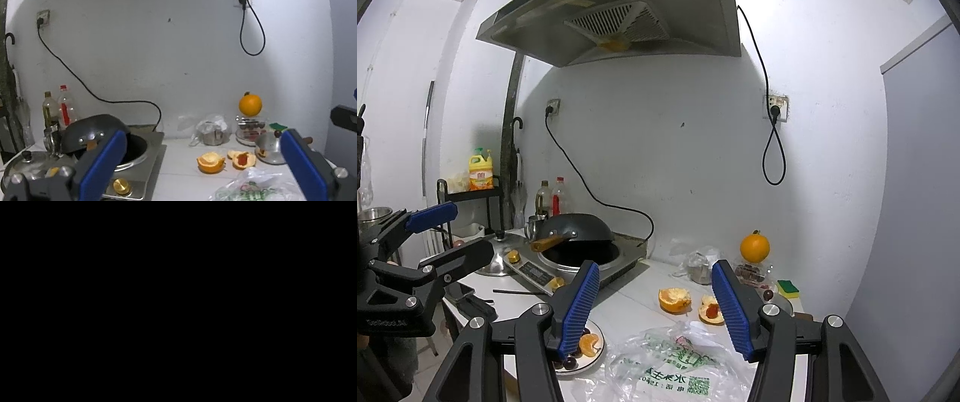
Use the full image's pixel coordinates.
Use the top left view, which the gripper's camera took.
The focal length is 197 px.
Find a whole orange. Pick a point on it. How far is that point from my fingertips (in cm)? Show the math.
Where the fingertips would meet: pixel (201, 127), depth ≈ 13.1 cm
Whole orange: pixel (250, 104), depth ≈ 75.3 cm
Ahead = object depth − fingertip depth = 75.3 − 13.1 = 62.2 cm
Right of the fingertips ≈ 19.2 cm
Down from the fingertips ≈ 7.7 cm
Distance = √(ahead² + right² + down²) = √(62.2² + 19.2² + 7.7²) = 65.5 cm
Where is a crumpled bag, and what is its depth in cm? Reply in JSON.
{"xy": [212, 129], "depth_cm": 76.9}
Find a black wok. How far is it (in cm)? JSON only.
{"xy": [93, 132], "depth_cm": 56.7}
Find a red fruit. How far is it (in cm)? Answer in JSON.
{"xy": [242, 160], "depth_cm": 62.3}
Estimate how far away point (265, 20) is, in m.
0.88
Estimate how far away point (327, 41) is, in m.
0.93
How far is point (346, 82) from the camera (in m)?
0.64
